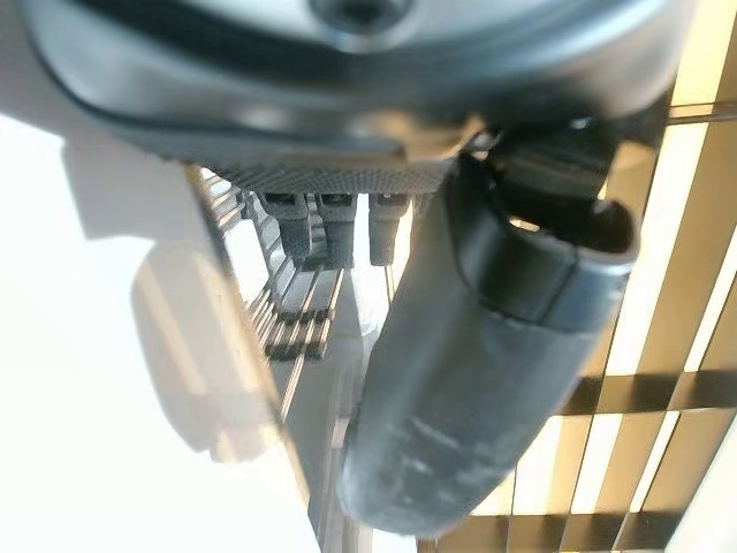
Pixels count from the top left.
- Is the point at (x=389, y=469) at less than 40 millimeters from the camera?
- No
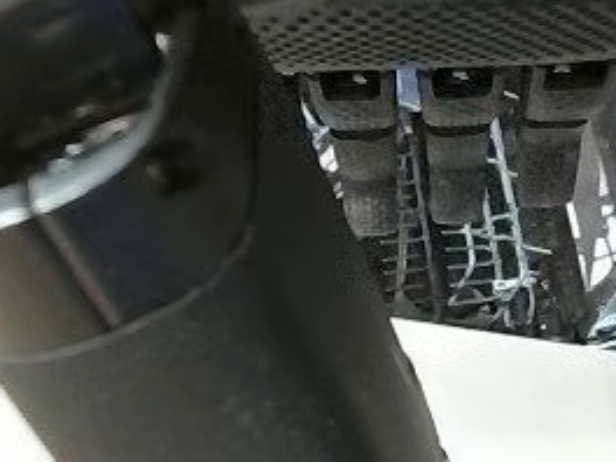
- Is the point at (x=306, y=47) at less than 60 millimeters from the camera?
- No
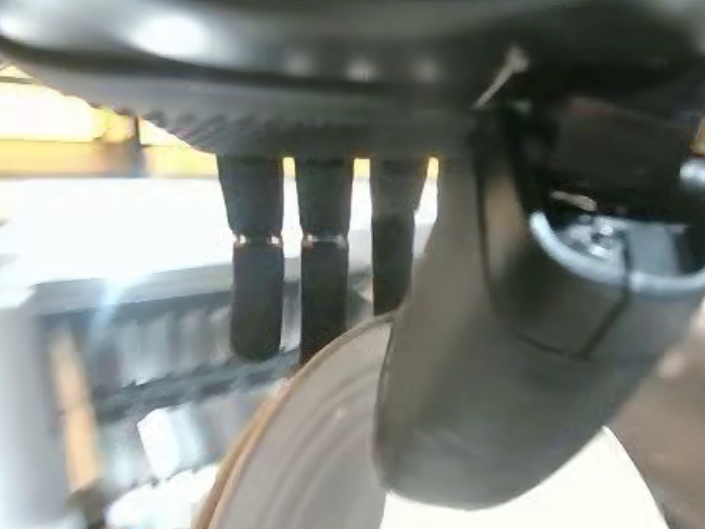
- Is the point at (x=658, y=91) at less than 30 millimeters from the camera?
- No
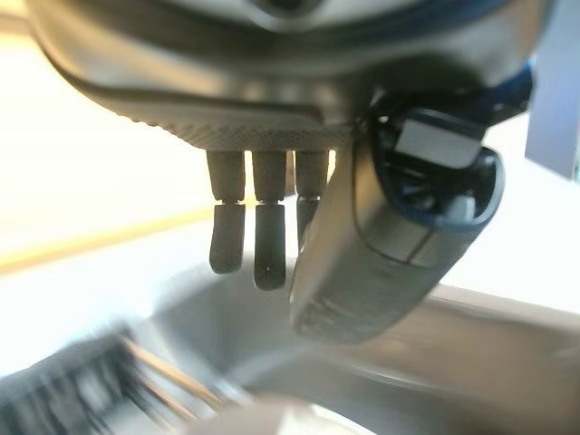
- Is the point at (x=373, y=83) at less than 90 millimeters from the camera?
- Yes
